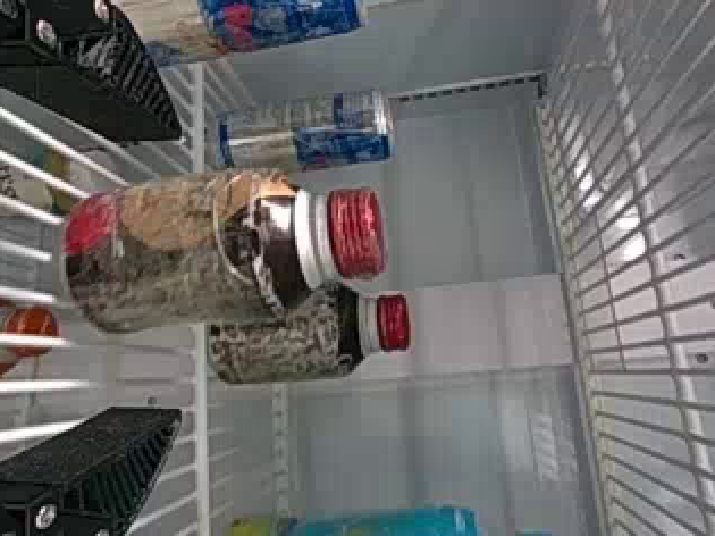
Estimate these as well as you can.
please estimate depth for the red cap at (357, 230)
[centimeters] Format: JSON
=> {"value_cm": 19.6}
What's the overall length of the red cap at (357, 230) in centimeters? Format: JSON
=> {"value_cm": 3.5}
Report the depth value at the red-capped bottle at (307, 346). [centimeters] Format: JSON
=> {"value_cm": 30.6}
Is the red cap at (357, 230) more than 4 cm in width? Format: JSON
=> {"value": false}
